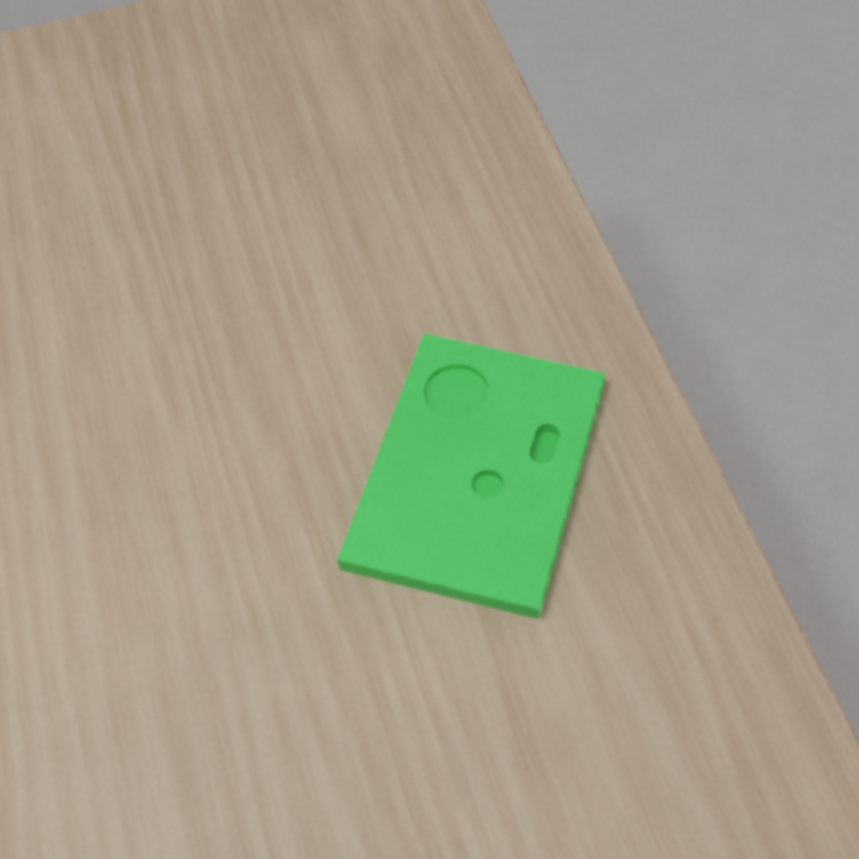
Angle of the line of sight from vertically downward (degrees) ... 31 degrees
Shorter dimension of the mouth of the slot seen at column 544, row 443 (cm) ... 1.2 centimeters
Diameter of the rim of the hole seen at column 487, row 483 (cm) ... 1.5 centimeters
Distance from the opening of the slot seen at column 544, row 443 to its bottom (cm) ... 0.8 centimeters
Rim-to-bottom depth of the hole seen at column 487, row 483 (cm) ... 0.5 centimeters
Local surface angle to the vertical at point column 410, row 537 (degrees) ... 90 degrees
